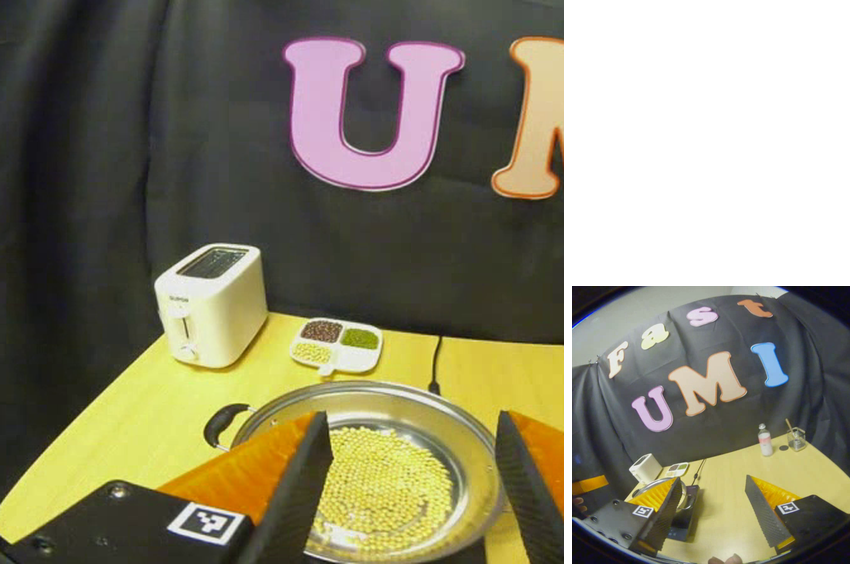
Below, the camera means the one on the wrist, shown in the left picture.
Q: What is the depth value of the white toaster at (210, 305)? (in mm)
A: 572 millimetres.
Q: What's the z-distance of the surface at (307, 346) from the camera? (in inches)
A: 27.3 inches.
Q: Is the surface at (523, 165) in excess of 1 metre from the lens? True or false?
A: False.
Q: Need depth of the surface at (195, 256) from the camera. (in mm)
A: 696 millimetres.
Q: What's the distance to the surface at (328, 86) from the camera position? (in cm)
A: 58.4 centimetres.
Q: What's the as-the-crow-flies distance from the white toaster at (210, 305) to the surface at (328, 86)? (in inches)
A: 16.8 inches.
